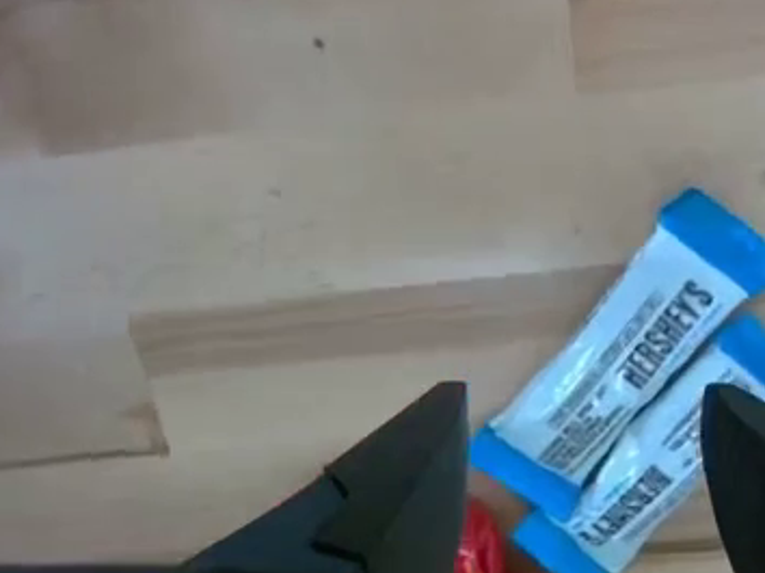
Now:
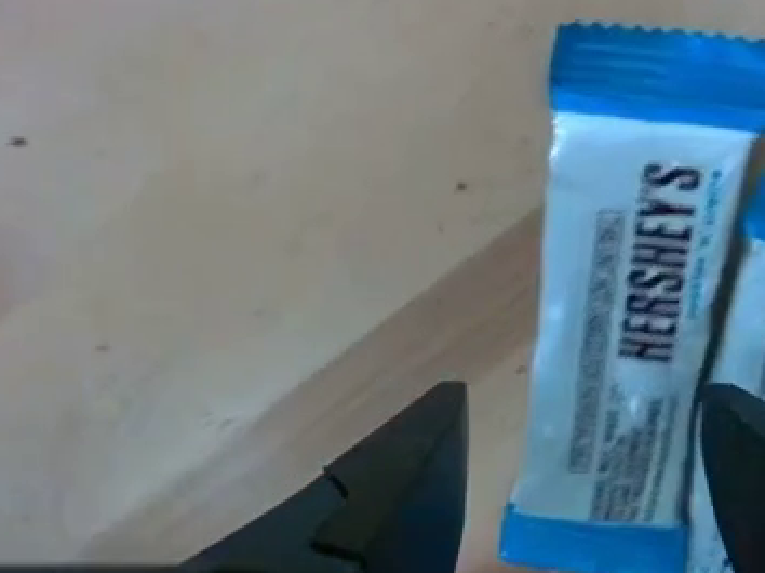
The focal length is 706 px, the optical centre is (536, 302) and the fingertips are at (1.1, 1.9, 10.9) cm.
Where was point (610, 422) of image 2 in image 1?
[587, 406]
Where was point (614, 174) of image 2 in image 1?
[670, 274]
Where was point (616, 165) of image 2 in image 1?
[674, 270]
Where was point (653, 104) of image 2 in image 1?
[710, 251]
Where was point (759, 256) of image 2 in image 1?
[715, 357]
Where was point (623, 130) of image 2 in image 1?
[688, 255]
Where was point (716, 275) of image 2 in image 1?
[687, 355]
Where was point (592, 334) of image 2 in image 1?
[609, 352]
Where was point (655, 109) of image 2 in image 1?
[710, 254]
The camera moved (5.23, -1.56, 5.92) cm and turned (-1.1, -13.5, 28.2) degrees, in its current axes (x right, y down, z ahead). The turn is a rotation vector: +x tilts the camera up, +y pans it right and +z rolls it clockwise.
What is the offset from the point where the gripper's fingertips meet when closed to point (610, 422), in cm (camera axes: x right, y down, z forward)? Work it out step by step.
In image 1: (587, 406)
Lens distortion: small
With the camera's turn undone = (587, 406) rotated by (1.1, 13.5, -28.2) degrees = (796, 318)
Shift in x = 796 - 610 = 186 px
Pixels from centre = 796 - 536 = 260 px
Depth = (focal length × move right - pixels from centre × move ahead) / shift = (706 × 5.23 - 260 × 5.92) / 186 = (3692.38 - 1539.2) / 186 = 2153.18 / 186 = 11.6 cm
Right of the camera = (x - centre x) × depth / focal length = (610 - 536) × 11.6 / 706 = 1.2 cm
Down from the camera = (y - centre y) × depth / focal length = (422 - 302) × 11.6 / 706 = 2.0 cm
Offset = (right, down, depth) - fingertips = (1.2, 2.0, 11.6) - (1.1, 1.9, 10.9) = (0.1, 0.1, 0.7) cm
Between the fingers? maybe
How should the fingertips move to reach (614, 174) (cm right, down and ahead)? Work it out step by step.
In image 1: (670, 274)
Lens distortion: small
With the camera's turn undone = (670, 274) rotated by (1.1, 13.5, -28.2) degrees = (811, 152)
Shift in x = 811 - 614 = 197 px
Pixels from centre = 811 - 536 = 275 px
Depth = (focal length × move right - pixels from centre × move ahead) / shift = (706 × 5.23 - 275 × 5.92) / 197 = (3692.38 - 1628) / 197 = 2064.38 / 197 = 10.5 cm
Right of the camera = (x - centre x) × depth / focal length = (614 - 536) × 10.5 / 706 = 1.2 cm
Down from the camera = (y - centre y) × depth / focal length = (174 - 302) × 10.5 / 706 = -1.9 cm
Offset = (right, down, depth) - fingertips = (1.2, -1.9, 10.5) - (1.1, 1.9, 10.9) = (0.1, -3.8, -0.4) cm
Between the fingers? no
